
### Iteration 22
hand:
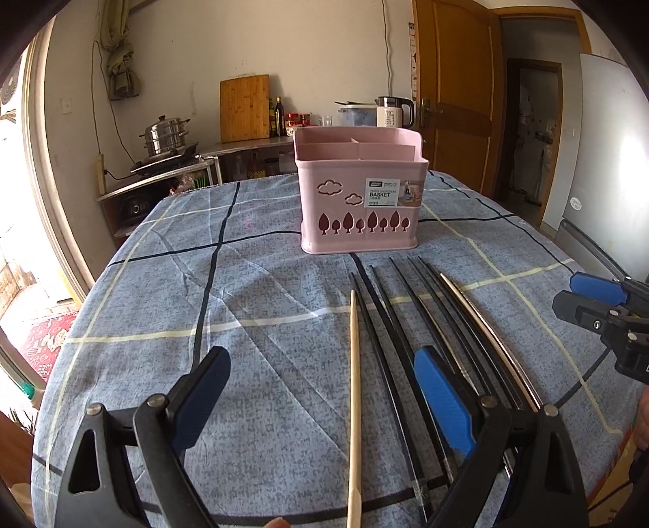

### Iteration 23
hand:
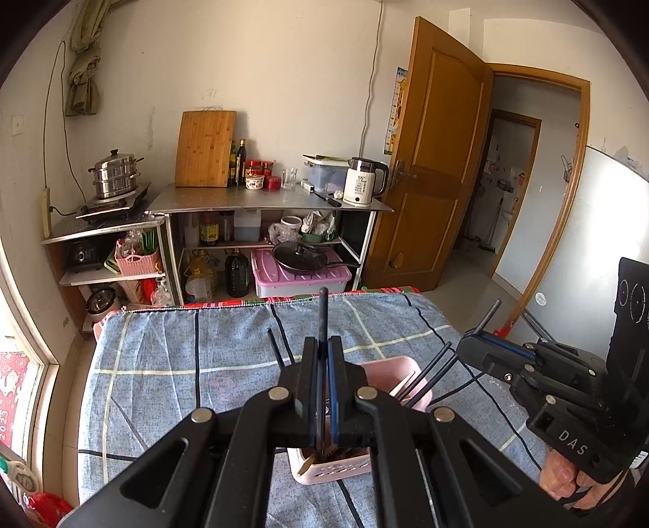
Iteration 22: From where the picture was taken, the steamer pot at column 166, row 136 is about 38.0 inches away.
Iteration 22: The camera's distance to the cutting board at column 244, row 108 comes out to 46.9 inches.
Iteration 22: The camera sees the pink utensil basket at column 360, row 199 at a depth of 10.0 inches.
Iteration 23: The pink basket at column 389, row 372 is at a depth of 10.8 inches.
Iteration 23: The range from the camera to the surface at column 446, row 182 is 55.2 inches.
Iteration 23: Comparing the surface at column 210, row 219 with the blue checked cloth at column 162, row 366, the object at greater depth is the surface at column 210, row 219.
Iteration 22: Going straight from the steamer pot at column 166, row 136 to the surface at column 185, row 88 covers 17.8 inches.
